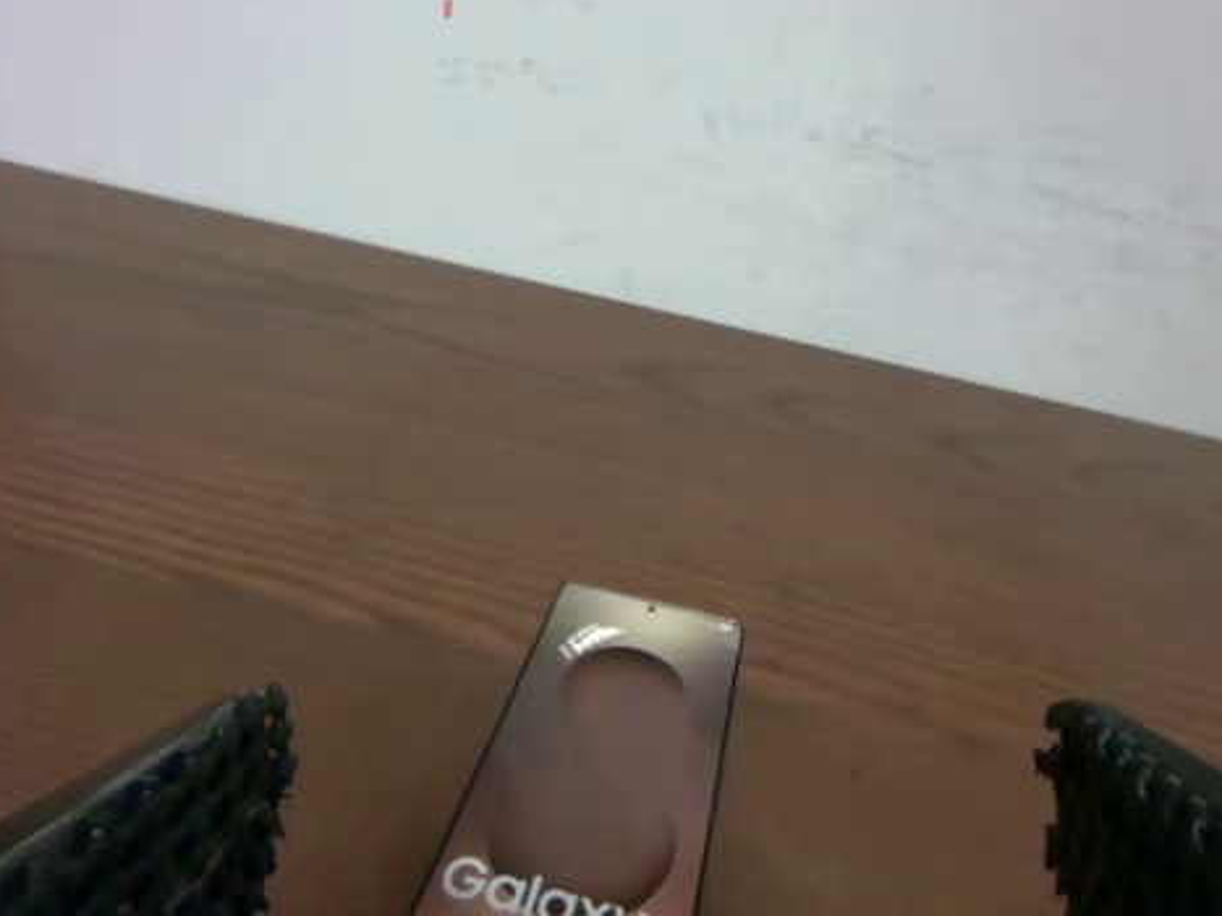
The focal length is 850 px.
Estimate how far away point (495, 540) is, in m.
0.368
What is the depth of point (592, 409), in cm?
48.2
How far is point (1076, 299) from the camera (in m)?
0.593
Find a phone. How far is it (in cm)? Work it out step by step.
Location: (582, 828)
Edges: (488, 747), (713, 797)
Size in the image = √((713 − 488)² + (797 − 747)²) = 230 px
Actual size ≈ 7.6 cm
Distance from the camera = focal length × actual size ÷ size in the image = 850 × 7.6 ÷ 230 = 28.1 cm
